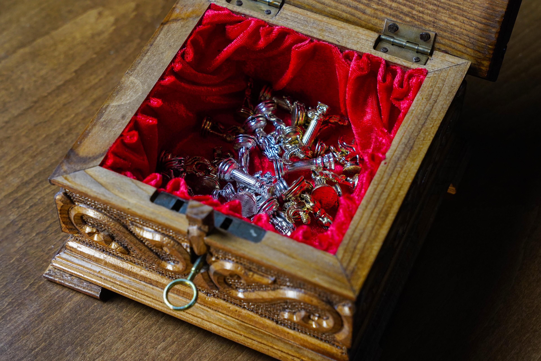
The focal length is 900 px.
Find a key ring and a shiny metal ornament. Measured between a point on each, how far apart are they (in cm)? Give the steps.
Key ring: at (185, 283), depth ≈ 50.8 cm
Shiny metal ornament: at (303, 165), depth ≈ 60.0 cm
Offset in the image plane ≈ 9.7 cm
Depth offset = 60.0 − 50.8 = 9.2 cm
Straight-line distance = √(offset in the image plane² + depth offset²) = √(9.7² + 9.2²) = 13.4 cm
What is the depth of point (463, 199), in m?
0.633
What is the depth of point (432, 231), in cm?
61.9
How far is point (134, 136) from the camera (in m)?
0.535
